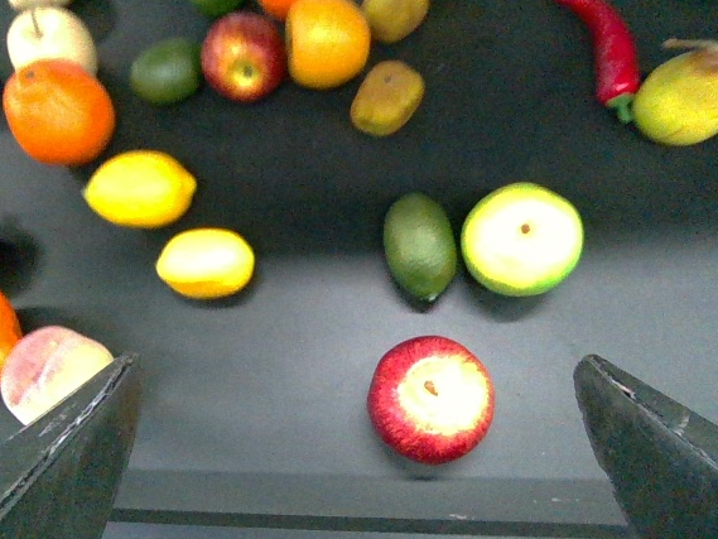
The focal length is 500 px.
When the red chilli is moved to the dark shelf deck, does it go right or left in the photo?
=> left
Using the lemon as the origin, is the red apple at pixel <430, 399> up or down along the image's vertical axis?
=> down
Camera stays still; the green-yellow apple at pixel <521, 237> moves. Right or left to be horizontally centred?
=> left
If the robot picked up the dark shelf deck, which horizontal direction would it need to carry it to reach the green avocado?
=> right
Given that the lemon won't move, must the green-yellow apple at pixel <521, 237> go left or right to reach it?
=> left
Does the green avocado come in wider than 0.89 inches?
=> yes
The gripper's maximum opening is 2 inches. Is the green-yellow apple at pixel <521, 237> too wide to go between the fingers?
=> yes
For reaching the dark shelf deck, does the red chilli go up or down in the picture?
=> down
